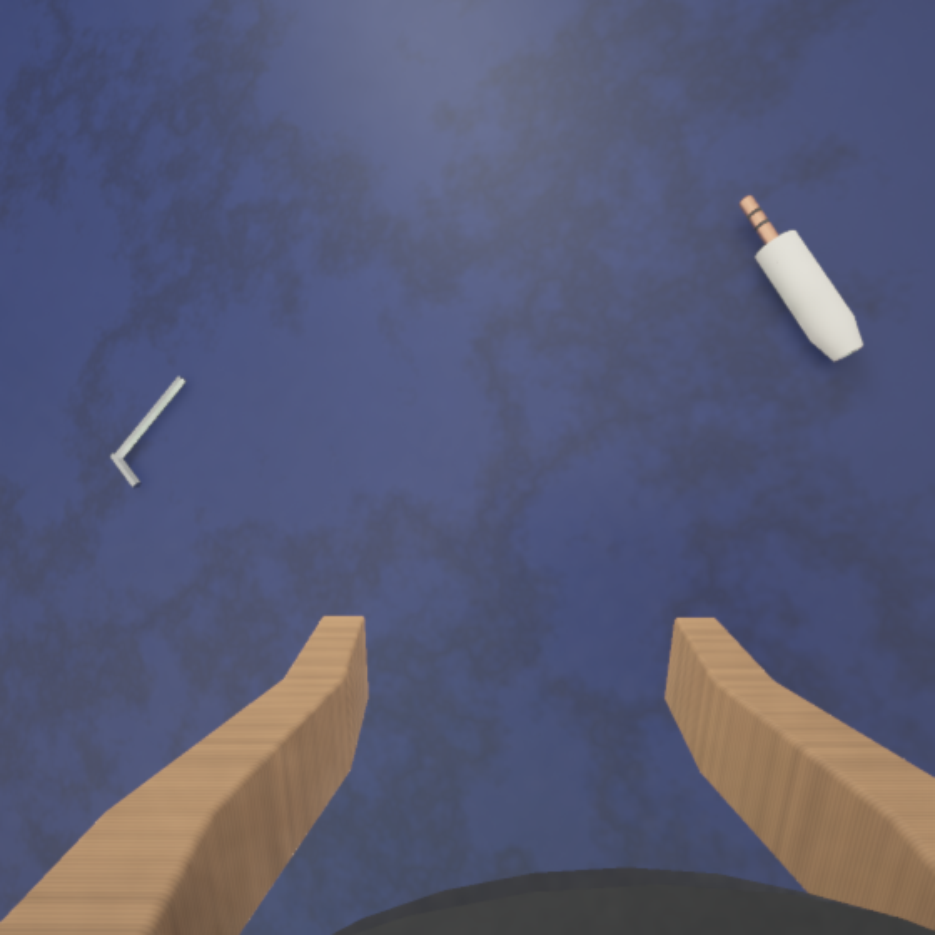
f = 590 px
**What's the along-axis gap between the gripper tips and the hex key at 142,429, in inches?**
Approx. 4 in.

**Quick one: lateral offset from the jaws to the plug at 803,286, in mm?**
Roughly 68 mm right.

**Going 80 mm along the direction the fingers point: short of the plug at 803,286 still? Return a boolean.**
false

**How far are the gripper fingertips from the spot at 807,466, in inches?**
Around 3 in, I'd say.

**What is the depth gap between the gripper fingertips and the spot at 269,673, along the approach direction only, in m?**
Approximately 0.06 m.

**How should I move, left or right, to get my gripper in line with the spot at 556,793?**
Right, as far as I can tell.

